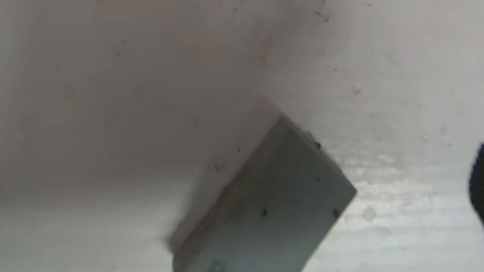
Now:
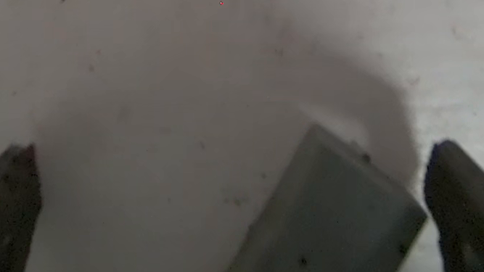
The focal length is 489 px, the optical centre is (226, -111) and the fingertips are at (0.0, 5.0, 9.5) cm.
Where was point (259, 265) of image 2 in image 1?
[231, 214]
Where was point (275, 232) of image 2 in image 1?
[245, 191]
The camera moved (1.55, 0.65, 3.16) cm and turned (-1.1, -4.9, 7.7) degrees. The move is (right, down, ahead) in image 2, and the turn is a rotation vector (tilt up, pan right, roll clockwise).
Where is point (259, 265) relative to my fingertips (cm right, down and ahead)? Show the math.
Match in image 1: (231, 214)
Lens distortion: small
Corrected for the turn = (231, 214) rotated by (1.1, 4.9, -7.7) degrees = (315, 197)
Parallax in y = 197 - 265 = -68 px
Pixels from centre = 197 - (-111) = 308 px
Depth = (focal length * move down - pixels from centre * move ahead) / parallax = (489 * 0.65 - 308 * 3.16) / (-68) = (317.85 - 973.28) / (-68) = -655.43 / (-68) = 9.6 cm
Right of the camera ≈ 0.7 cm
Down from the camera ≈ 7.0 cm
From the fingertips = (right, down, depth) - fingertips = (0.7, 7.0, 9.6) - (0.0, 5.0, 9.5) = (0.7, 2.0, 0.1) cm
Would the fingertips close on that exact spot? maybe
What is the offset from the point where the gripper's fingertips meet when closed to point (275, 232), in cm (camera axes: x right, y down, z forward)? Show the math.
Match in image 1: (245, 191)
Lens distortion: small
Corrected for the turn = (245, 191) rotated by (1.1, 4.9, -7.7) degrees = (326, 173)
Parallax in y = 173 - 232 = -59 px
Pixels from centre = 173 - (-111) = 284 px
Depth = (focal length * move down - pixels from centre * move ahead) / parallax = (489 * 0.65 - 284 * 3.16) / (-59) = (317.85 - 897.44) / (-59) = -579.59 / (-59) = 9.8 cm
Right of the camera ≈ 1.0 cm
Down from the camera ≈ 6.5 cm
From the fingertips = (right, down, depth) - fingertips = (1.0, 6.5, 9.8) - (0.0, 5.0, 9.5) = (1.0, 1.5, 0.3) cm
Would the fingertips close on that exact spot? maybe
